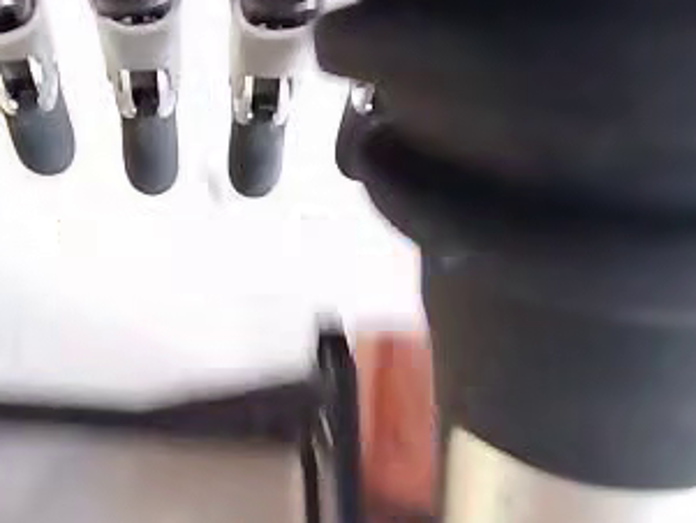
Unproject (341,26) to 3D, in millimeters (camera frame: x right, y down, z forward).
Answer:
(-1, -21, 68)

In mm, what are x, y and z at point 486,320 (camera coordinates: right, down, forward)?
(14, 6, 73)

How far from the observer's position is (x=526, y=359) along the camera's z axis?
0.073 m

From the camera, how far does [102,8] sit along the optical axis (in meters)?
0.143

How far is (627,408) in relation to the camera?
0.072 metres

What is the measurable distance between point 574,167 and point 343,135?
0.121ft

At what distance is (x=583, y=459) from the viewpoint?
76 mm

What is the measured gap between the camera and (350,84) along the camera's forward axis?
0.252 ft

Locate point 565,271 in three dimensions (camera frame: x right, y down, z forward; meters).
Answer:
(0.018, 0.001, 0.065)

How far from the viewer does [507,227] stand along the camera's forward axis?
0.216ft

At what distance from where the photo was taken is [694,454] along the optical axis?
74 mm

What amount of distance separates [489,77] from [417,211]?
0.57 inches

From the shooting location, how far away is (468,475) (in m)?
0.085

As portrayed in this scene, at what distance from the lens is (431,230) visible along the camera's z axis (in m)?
0.070
